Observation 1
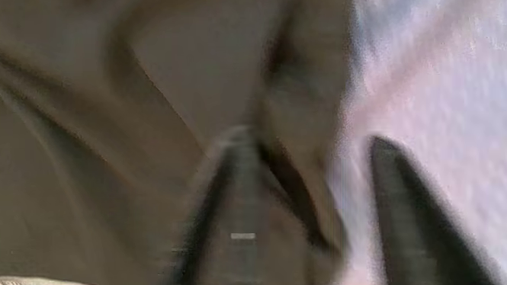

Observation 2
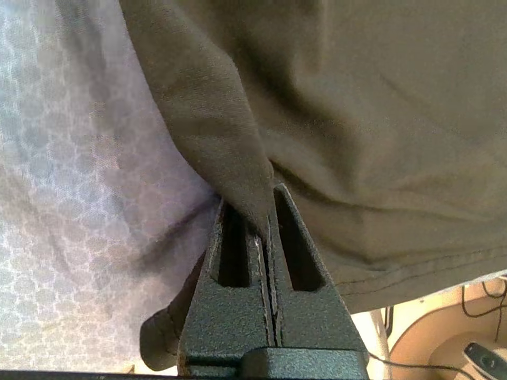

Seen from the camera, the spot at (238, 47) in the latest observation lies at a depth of 12 centimeters.
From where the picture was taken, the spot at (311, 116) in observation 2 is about 14 centimeters away.
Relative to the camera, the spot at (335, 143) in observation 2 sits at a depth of 15 centimeters.
